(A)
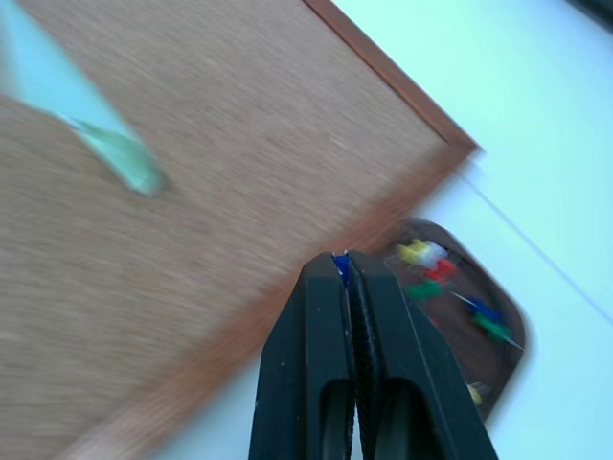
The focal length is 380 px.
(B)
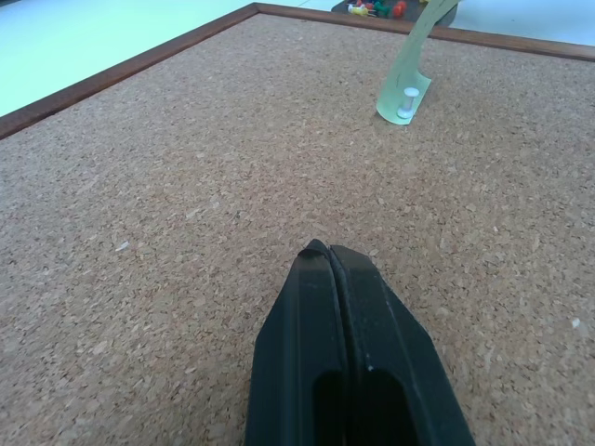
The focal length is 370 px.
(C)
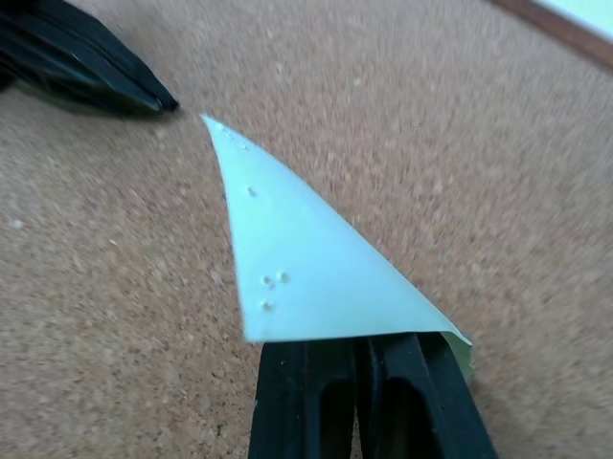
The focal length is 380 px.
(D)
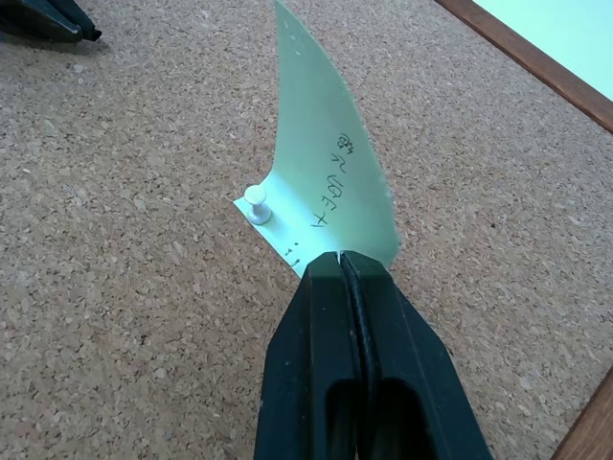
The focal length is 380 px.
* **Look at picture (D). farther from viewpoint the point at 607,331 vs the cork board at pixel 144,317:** The point at 607,331
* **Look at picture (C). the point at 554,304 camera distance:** 11.2 cm
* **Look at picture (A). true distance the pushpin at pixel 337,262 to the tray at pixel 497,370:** 13.0 cm
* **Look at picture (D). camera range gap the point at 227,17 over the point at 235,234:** 5.1 cm
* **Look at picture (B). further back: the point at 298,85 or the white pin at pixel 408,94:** The point at 298,85
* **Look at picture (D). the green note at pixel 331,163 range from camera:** 10.0 cm
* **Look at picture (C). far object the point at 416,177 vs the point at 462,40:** The point at 462,40
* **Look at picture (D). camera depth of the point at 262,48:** 16.4 cm
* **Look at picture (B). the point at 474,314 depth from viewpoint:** 9.8 cm
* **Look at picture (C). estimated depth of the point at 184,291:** 11.6 cm
